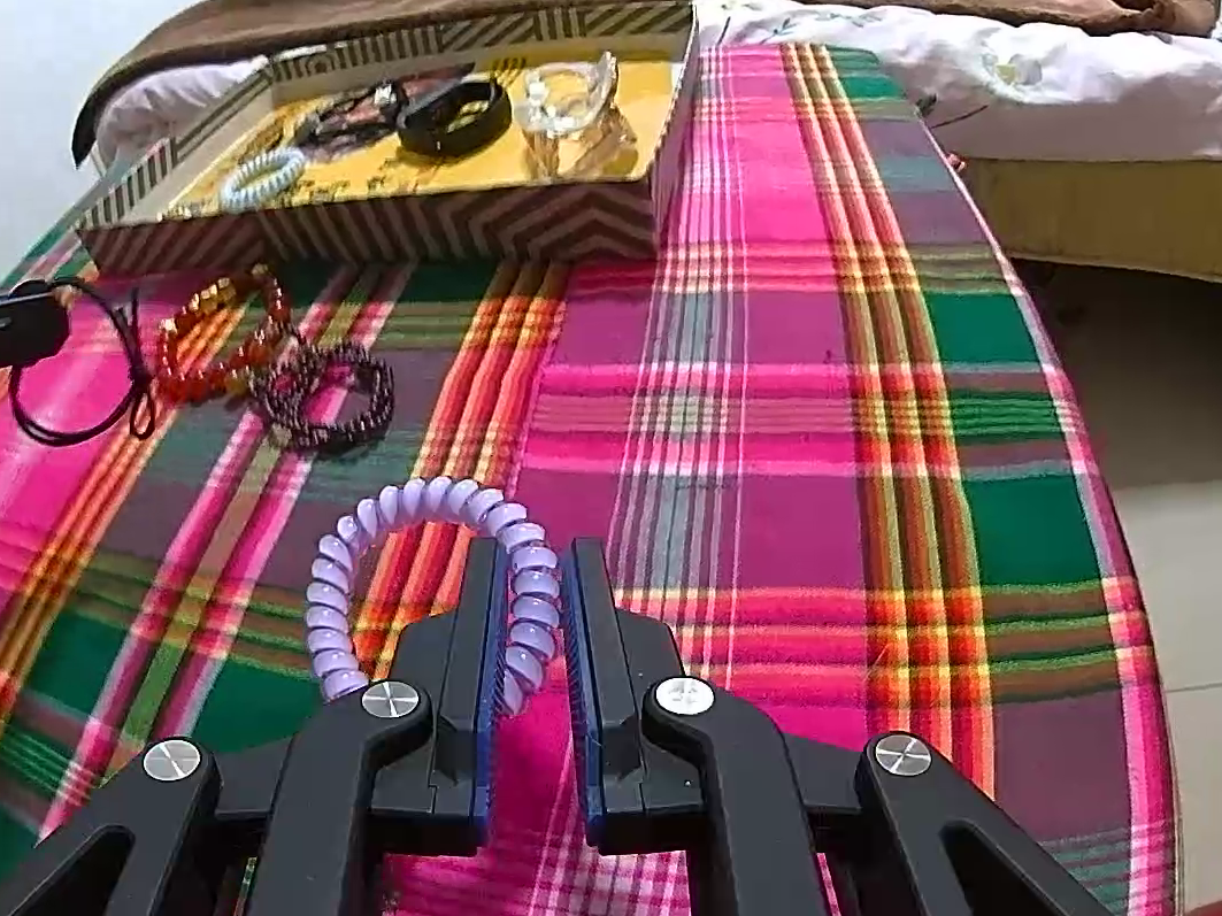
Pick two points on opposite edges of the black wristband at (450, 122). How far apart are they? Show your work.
Real span ≈ 6.1 cm
Opposite edges: (400, 141), (509, 101)
Apparent span = √((509 − 400)² + (141 − 101)²) = 116 px
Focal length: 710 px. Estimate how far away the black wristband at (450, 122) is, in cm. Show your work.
Distance from the camera = focal length × real span / apparent span = 710 × 6.1 / 116 = 37.3 cm
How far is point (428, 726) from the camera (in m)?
0.075
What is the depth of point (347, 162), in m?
0.371
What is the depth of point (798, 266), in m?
0.240
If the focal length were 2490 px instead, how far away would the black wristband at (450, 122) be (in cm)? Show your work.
Distance from the camera = focal length × real span / apparent span = 2490 × 6.1 / 116 = 130.9 cm
